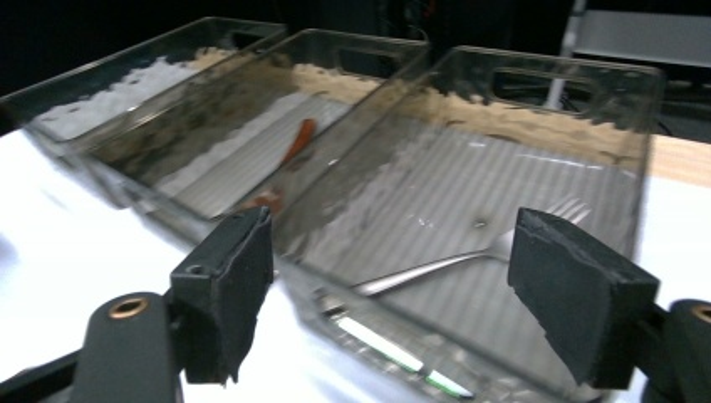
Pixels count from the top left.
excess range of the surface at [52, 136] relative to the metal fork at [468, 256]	0.050 metres
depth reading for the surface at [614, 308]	0.065 metres
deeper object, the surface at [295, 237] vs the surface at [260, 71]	The surface at [260, 71]
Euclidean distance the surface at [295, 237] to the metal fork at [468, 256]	0.119 metres
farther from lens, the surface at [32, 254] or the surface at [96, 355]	The surface at [32, 254]
